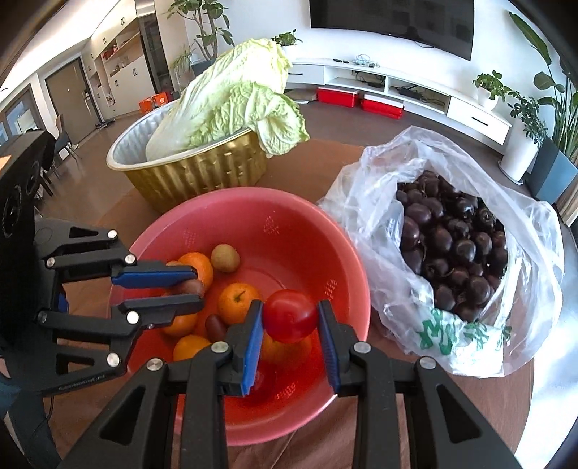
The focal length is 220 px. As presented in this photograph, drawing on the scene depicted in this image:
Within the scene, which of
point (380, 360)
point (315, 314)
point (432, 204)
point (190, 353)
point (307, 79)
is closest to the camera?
point (380, 360)

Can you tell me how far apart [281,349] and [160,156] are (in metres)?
0.230

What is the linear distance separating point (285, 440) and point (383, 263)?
14.7 centimetres

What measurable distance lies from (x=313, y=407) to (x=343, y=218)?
0.129m

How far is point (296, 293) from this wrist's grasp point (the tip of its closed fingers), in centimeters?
2.2

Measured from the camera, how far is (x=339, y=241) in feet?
0.493

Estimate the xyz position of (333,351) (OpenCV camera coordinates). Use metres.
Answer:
(0.017, 0.039, 0.079)

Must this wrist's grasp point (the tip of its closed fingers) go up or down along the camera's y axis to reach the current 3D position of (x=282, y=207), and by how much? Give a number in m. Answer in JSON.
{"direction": "up", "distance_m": 0.071}

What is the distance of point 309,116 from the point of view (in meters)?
1.452

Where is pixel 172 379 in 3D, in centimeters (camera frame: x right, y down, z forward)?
(-4.3, 4.7, 6.2)

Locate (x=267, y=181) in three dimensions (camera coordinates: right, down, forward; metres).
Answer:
(-0.029, -0.093, 0.287)

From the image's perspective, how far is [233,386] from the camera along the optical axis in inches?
2.51

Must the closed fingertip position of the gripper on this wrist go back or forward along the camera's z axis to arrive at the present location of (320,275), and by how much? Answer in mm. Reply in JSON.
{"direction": "forward", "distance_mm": 39}

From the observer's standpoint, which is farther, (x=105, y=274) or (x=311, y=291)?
(x=311, y=291)

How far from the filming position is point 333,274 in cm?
15.4

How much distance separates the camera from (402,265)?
12.5cm

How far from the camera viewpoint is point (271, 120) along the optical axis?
17.9 cm

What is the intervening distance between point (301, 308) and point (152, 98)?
9.578 feet

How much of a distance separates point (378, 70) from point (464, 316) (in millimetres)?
1805

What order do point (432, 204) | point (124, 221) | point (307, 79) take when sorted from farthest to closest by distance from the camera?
1. point (307, 79)
2. point (124, 221)
3. point (432, 204)

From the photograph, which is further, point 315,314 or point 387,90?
point 387,90

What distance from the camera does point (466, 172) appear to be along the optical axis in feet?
0.466

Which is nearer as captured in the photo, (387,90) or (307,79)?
(387,90)

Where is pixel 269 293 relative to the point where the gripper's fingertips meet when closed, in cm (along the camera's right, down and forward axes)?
(-1.9, 0.2, 6.1)

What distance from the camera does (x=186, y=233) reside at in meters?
0.189

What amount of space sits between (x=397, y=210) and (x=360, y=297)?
0.266ft

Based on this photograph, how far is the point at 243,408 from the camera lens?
110 mm
